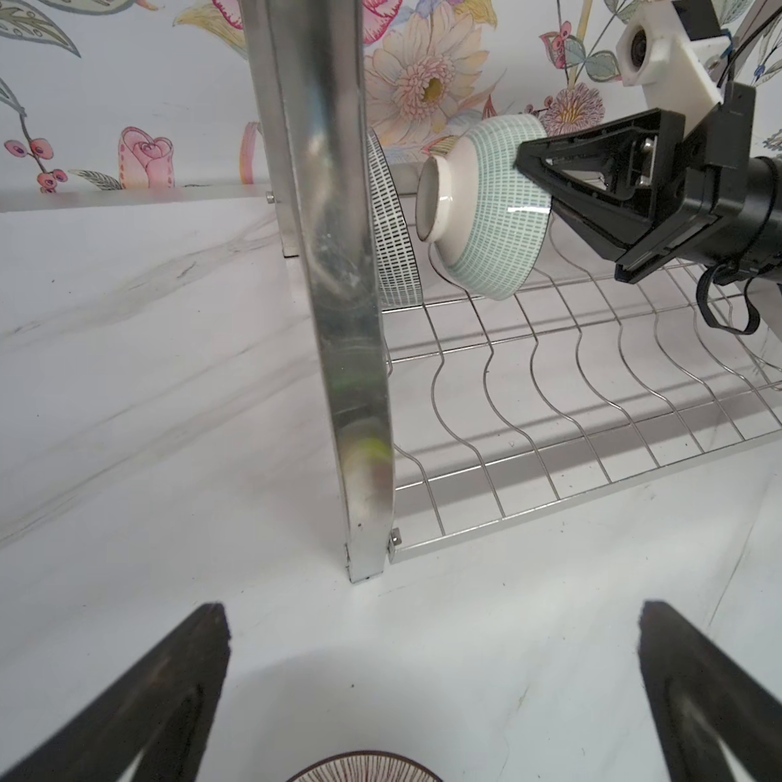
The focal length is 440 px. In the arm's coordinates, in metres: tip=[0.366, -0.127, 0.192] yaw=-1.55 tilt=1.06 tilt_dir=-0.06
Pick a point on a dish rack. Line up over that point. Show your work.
Dish rack: pixel (508, 408)
Where the gripper would land: (388, 670)
Gap right in the image ≈ 0.085 m
Gap up in the image ≈ 0.162 m
Image right, in the arm's axes = (cos(yaw), sin(yaw)) = (cos(-1.55), sin(-1.55)) = (0.021, -1.000)
Image up, in the arm's axes = (-sin(yaw), cos(yaw)) = (1.000, 0.021)
Move = gap right × image right + gap up × image up = 0.085 × (0.021, -1.000) + 0.162 × (1.000, 0.021) = (0.164, -0.082) m
Goal = tip + move = (0.366, -0.127) + (0.164, -0.082) = (0.530, -0.209) m
Length of the move = √(0.164² + (-0.082)²) = 0.183 m
Lined up to begin with (within 0.02 m)? 0.183 ≥ 0.02, so no
